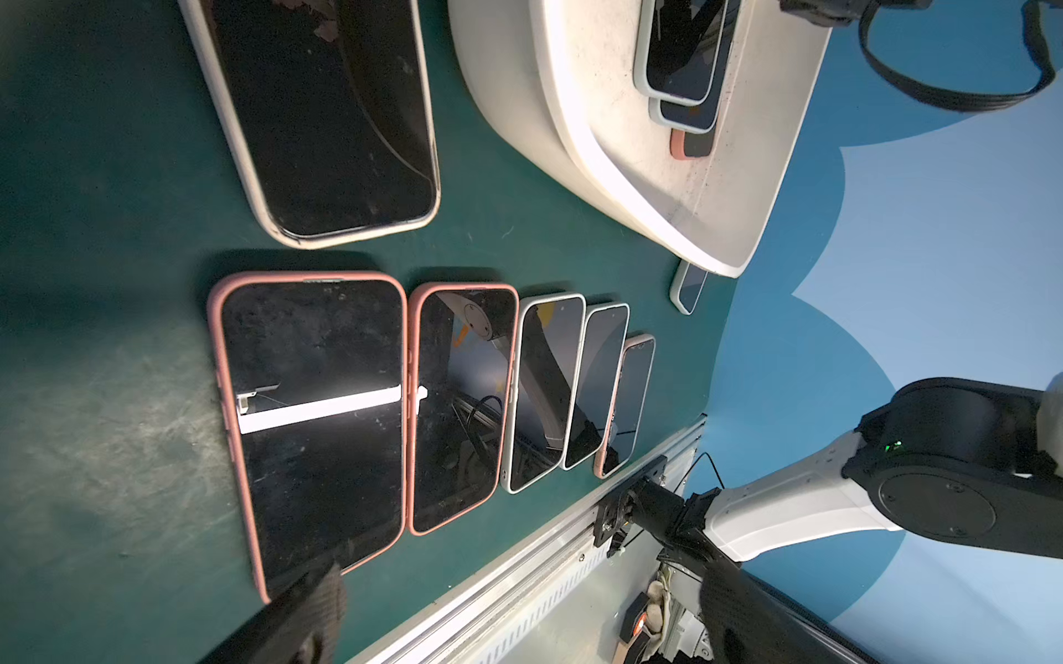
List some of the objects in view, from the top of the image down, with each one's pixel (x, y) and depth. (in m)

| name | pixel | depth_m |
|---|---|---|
| white plastic bin | [553, 78] | 0.119 |
| smartphone with pink case | [461, 345] | 0.215 |
| smartphone with pink case | [312, 374] | 0.159 |
| smartphone with pink case | [620, 435] | 0.430 |

